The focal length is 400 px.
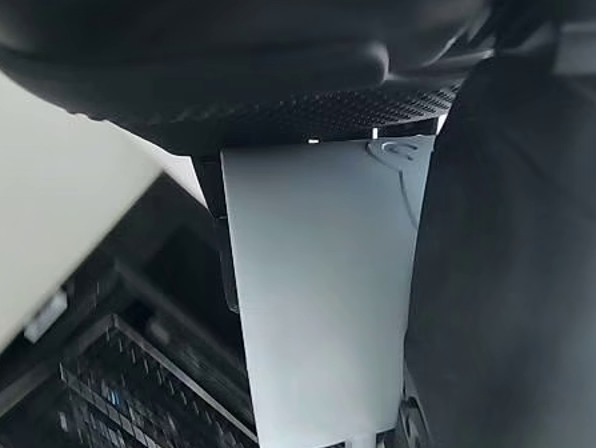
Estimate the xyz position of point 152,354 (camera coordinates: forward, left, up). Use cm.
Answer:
(50.9, 17.8, -15.9)

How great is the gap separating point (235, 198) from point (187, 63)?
0.035 meters

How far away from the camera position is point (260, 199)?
0.086 meters

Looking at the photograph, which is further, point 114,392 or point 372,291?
point 114,392

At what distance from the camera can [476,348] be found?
6.5cm

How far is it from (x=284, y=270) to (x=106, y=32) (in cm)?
5.2

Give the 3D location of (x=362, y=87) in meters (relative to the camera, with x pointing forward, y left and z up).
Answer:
(0.064, -0.010, 0.022)

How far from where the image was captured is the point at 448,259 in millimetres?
69

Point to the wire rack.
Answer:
(132, 402)

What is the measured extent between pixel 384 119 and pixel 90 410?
0.571 m

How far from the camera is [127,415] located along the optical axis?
52.3 centimetres

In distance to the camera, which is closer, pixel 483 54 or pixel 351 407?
pixel 483 54

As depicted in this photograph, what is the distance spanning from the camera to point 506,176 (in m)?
0.056

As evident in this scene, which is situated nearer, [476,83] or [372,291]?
[476,83]

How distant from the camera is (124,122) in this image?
0.067m

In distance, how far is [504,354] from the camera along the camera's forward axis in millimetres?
61

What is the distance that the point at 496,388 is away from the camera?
62mm

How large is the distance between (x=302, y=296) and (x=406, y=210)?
0.028m
